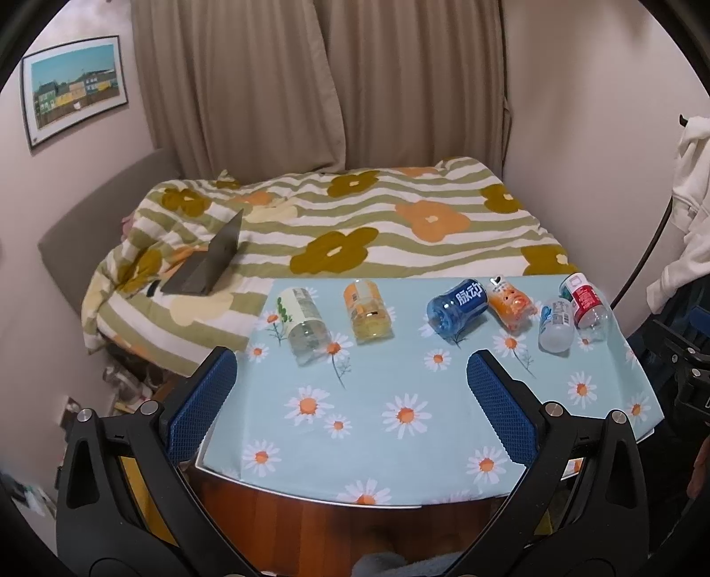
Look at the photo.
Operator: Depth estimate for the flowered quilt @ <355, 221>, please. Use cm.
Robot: 100.8 cm.
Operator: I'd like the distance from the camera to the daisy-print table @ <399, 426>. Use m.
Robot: 0.307 m.
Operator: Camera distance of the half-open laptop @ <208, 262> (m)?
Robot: 0.740 m.
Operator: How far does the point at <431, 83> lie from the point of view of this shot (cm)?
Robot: 124.4 cm.
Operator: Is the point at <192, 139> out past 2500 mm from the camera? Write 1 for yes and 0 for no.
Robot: 0
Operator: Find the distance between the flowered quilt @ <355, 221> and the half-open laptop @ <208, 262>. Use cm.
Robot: 54.0 cm.
